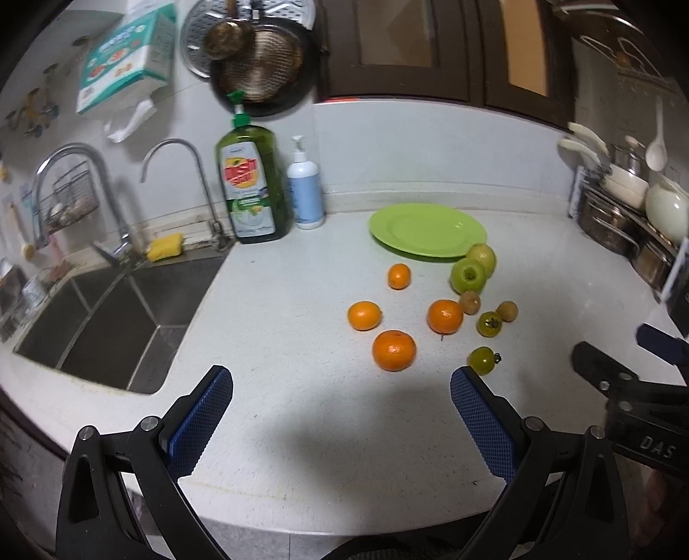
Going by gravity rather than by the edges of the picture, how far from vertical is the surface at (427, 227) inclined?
89 degrees
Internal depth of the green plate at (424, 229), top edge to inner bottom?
1.5 centimetres
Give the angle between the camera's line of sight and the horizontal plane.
36 degrees
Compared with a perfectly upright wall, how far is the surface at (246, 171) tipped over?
1 degree
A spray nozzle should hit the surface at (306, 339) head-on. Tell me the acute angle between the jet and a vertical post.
0 degrees
